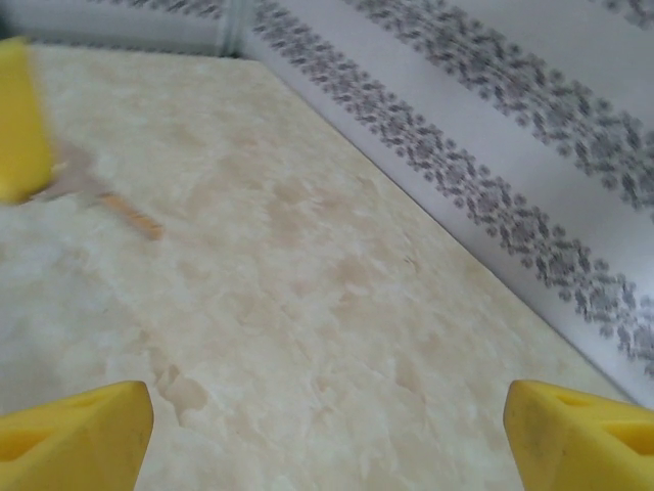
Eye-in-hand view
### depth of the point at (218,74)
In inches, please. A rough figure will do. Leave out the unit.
26

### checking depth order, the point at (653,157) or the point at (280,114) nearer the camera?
point at (653,157)

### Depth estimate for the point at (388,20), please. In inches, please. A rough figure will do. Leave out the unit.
22

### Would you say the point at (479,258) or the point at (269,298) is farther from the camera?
point at (479,258)

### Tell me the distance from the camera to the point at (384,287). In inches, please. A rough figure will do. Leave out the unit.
17

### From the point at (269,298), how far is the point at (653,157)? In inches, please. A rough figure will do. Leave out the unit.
16

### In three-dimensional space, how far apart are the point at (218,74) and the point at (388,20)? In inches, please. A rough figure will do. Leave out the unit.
11

